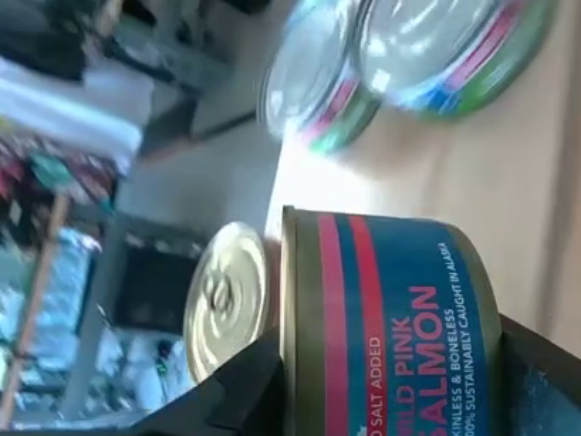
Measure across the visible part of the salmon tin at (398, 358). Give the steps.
True span ≈ 3.9 cm
Edges: (287, 361), (499, 356)
Apparent span = √((499 − 287)² + (361 − 356)²) = 212 px
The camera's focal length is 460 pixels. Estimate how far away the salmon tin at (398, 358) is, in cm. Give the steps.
Depth = focal length × true span / apparent span = 460 × 3.9 / 212 = 8.5 cm
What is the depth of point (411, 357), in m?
0.081
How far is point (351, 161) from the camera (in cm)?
25.4
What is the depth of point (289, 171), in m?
0.307
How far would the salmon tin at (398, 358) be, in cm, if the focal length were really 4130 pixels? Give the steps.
Depth = focal length × true span / apparent span = 4130 × 3.9 / 212 = 76.0 cm
